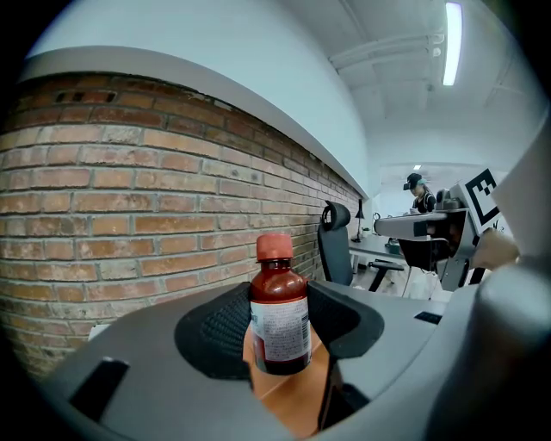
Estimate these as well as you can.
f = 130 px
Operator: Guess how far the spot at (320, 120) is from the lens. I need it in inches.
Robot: 21.8 in
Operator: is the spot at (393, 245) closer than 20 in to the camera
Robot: no
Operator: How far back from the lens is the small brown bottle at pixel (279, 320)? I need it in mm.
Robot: 73 mm
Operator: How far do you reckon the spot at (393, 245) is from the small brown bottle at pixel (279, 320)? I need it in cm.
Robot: 134.1 cm
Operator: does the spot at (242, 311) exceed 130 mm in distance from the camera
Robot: no
